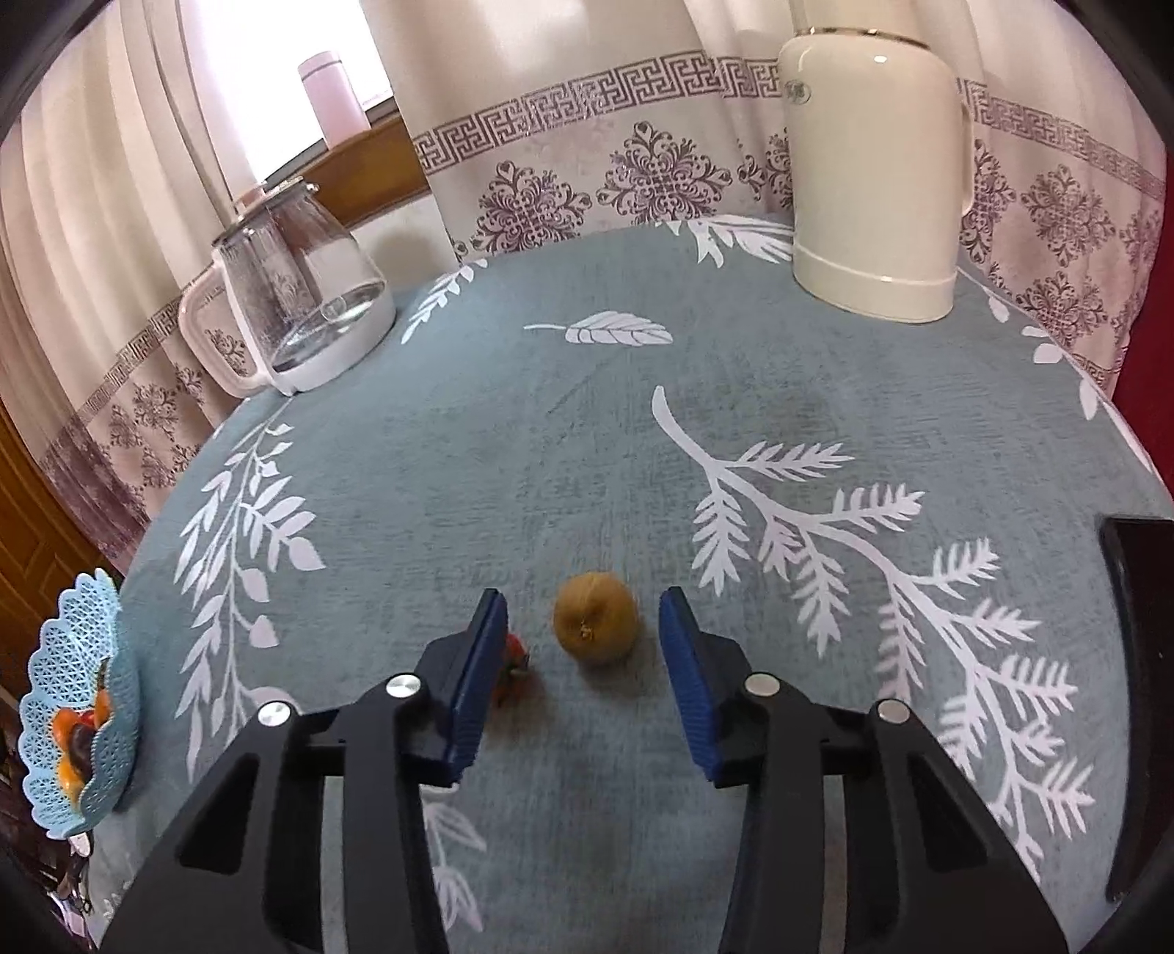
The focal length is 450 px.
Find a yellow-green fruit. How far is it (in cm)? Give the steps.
Location: (596, 624)
Edges: (581, 574), (610, 662)
Size in pixels = √((610 − 581)² + (662 − 574)²) = 93 px
Real size ≈ 2.8 cm
Depth = focal length × real size ÷ size in pixels = 450 × 2.8 ÷ 93 = 13.5 cm
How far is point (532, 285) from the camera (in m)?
0.351
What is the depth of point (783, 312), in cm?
24.1
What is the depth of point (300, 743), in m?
0.060
